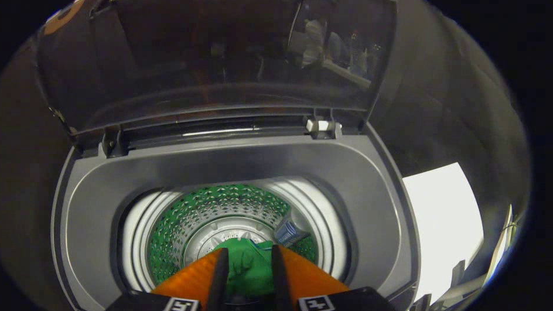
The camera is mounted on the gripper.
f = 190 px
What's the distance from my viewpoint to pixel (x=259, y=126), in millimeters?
228
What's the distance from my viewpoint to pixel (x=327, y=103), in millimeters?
235
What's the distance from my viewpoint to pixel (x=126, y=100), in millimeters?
155
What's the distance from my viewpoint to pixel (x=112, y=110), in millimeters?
154
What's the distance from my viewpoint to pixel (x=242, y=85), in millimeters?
190
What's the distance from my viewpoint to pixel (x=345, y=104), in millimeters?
240
